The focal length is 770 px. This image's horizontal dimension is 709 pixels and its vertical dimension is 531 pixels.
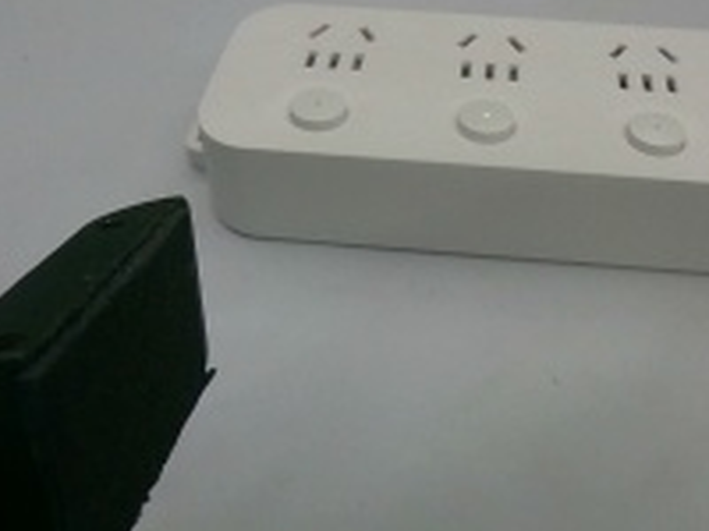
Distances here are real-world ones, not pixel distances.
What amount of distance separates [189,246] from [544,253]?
0.12 m

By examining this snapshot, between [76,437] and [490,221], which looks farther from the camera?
[490,221]

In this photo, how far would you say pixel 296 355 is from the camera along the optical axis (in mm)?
182

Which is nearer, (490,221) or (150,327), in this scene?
(150,327)

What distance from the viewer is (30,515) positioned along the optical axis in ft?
0.25

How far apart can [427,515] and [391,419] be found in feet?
0.08

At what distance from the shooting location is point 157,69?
26.7 centimetres

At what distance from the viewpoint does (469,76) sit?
0.20 metres

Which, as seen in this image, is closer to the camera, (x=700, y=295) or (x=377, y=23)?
(x=700, y=295)

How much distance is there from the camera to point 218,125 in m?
0.20

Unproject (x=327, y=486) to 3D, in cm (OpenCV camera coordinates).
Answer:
(-0.5, 4.5, 15.8)

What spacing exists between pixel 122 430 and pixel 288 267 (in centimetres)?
11.8

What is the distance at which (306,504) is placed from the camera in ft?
0.51

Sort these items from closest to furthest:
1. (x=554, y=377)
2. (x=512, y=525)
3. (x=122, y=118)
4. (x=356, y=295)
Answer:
1. (x=512, y=525)
2. (x=554, y=377)
3. (x=356, y=295)
4. (x=122, y=118)

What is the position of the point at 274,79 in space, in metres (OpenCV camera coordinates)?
(-0.021, -0.049, 0.208)

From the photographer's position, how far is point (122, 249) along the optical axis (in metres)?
0.09

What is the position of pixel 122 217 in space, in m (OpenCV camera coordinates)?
(-0.029, -0.006, 0.099)

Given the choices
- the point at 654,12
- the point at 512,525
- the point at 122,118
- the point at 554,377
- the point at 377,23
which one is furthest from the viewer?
the point at 654,12

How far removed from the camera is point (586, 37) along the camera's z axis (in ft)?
0.70

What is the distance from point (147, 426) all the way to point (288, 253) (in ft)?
0.38

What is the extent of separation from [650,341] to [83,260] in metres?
0.14

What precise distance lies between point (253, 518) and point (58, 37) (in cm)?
20.3

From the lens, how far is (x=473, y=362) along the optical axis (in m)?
0.18
